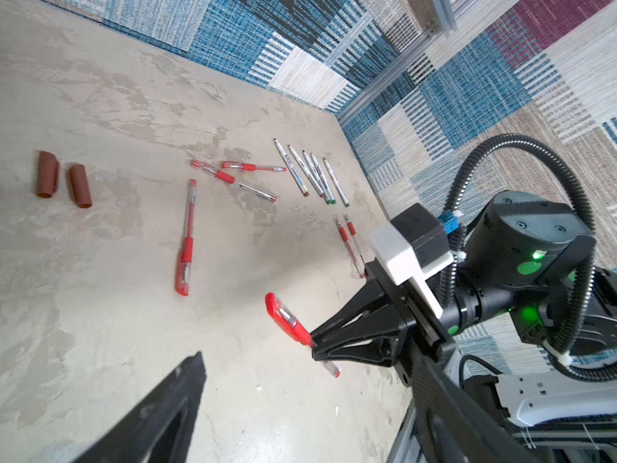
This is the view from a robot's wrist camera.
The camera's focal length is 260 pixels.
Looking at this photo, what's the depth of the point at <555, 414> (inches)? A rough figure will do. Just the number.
16
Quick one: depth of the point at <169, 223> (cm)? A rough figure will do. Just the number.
31
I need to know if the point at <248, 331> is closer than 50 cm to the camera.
Yes
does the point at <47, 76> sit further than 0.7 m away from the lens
No
